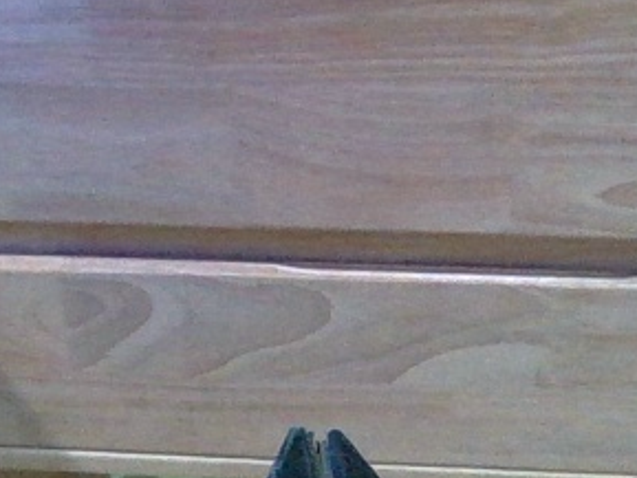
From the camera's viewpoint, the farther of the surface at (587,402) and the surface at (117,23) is the surface at (587,402).
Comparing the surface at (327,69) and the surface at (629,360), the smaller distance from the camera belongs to the surface at (327,69).
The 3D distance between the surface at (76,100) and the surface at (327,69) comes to 12.1 cm.
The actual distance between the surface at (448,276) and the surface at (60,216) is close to 20.7 cm.
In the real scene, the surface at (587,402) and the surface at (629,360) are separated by 3.5 cm, point to point.
